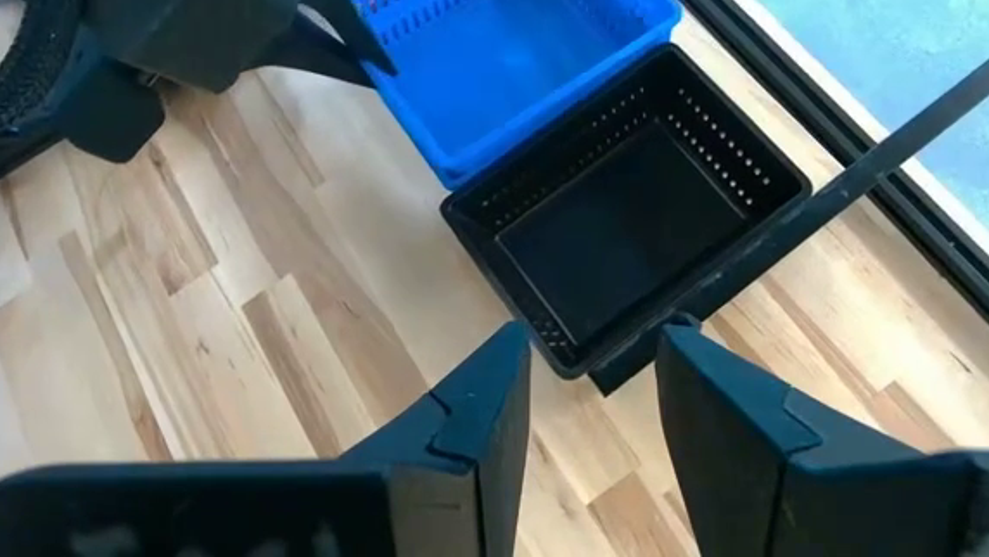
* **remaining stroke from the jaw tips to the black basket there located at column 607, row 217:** 0.258 meters
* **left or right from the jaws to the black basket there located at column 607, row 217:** Right
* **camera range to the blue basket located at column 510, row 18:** 0.400 meters
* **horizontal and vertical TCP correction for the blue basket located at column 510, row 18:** 0.036 meters left, 0.068 meters up
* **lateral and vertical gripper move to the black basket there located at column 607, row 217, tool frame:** 0.030 meters right, 0.056 meters down
